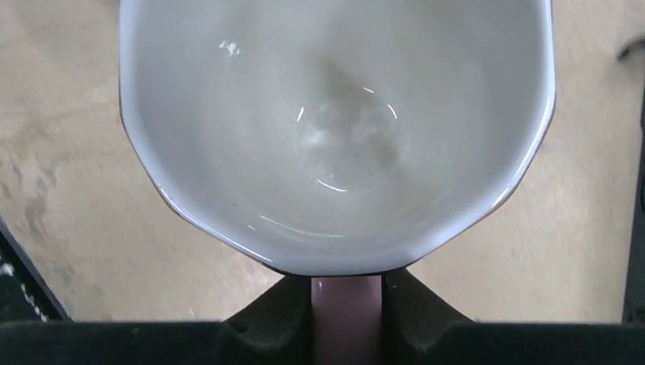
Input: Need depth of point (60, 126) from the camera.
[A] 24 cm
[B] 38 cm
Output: [A] 24 cm
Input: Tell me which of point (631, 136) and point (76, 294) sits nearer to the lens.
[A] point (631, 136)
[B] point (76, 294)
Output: [A] point (631, 136)
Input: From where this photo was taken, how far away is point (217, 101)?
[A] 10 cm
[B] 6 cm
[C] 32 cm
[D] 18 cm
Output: [A] 10 cm
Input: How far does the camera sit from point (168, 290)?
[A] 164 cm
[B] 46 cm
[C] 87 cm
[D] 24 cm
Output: [D] 24 cm
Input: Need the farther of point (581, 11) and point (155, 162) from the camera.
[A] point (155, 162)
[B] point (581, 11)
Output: [B] point (581, 11)
